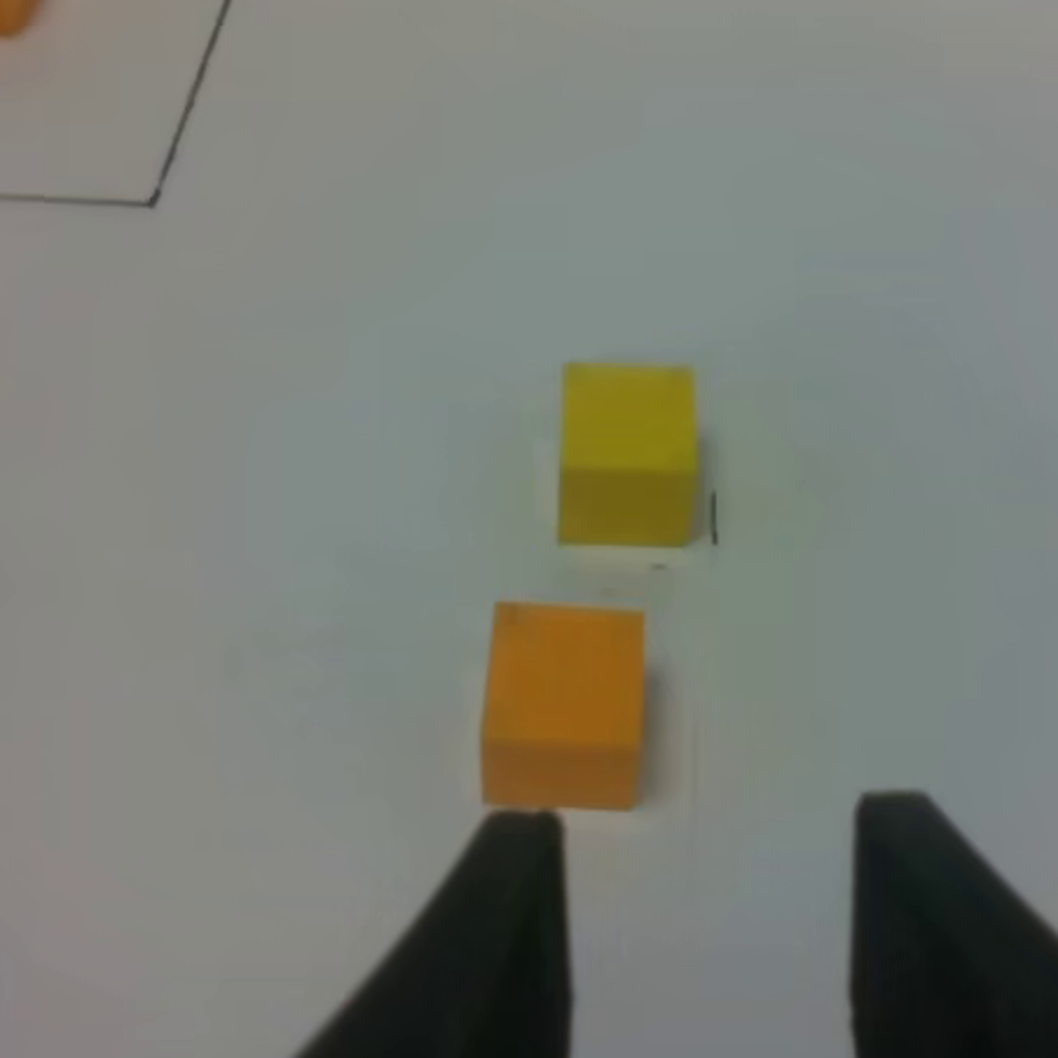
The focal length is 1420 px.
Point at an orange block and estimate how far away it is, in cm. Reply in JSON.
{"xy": [562, 722], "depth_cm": 36.0}
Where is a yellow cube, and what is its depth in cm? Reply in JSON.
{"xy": [630, 459], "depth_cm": 41.5}
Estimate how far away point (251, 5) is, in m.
0.603
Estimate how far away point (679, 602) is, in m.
0.433
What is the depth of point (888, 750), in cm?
40.8
